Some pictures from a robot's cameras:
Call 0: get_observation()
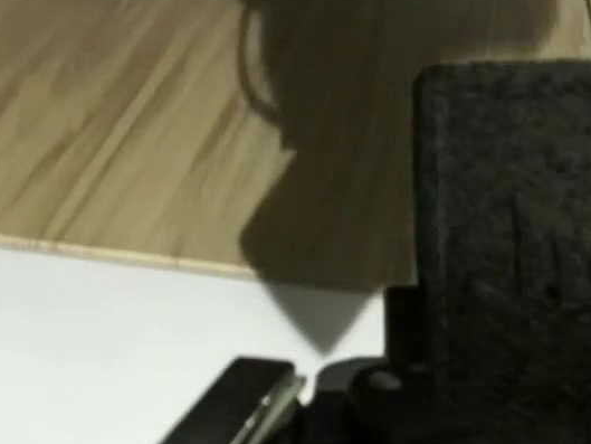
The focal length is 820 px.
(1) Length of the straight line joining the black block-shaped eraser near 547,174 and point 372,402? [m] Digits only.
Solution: 0.069
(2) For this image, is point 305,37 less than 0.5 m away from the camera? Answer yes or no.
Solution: no
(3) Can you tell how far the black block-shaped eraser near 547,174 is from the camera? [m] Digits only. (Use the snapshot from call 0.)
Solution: 0.161
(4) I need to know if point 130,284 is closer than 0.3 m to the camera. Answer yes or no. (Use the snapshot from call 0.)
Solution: no
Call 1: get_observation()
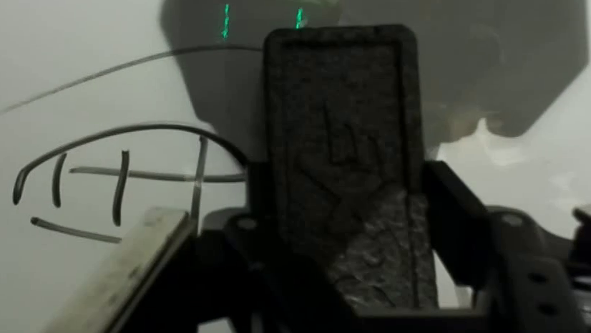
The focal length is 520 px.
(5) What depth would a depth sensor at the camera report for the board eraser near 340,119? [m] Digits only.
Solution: 0.157
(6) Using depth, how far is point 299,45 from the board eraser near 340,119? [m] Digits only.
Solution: 0.026
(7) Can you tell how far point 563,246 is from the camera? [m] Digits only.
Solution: 0.130
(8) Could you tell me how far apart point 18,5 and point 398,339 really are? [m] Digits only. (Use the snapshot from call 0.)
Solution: 0.855
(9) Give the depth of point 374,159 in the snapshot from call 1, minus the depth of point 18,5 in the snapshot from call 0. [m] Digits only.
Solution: -0.743
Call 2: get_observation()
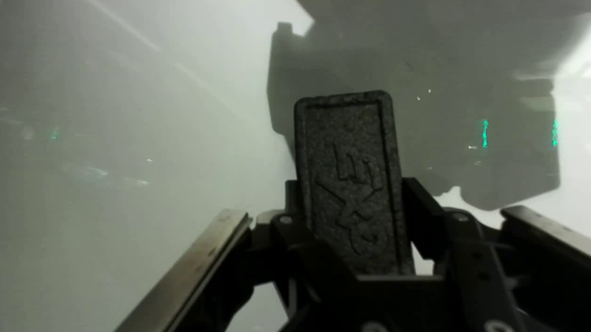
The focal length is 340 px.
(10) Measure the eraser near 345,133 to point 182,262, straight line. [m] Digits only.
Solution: 0.100
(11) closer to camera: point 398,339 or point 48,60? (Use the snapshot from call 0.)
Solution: point 398,339
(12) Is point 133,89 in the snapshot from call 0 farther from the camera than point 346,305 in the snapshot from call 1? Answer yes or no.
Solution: yes
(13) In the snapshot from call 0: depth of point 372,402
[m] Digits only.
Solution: 0.117
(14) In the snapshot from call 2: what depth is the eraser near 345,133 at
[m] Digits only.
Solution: 0.168
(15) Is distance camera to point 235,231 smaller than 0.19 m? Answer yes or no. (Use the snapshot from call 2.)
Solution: yes
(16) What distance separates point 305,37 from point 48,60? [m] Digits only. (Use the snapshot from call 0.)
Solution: 0.243
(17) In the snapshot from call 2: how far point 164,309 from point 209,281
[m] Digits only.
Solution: 0.014
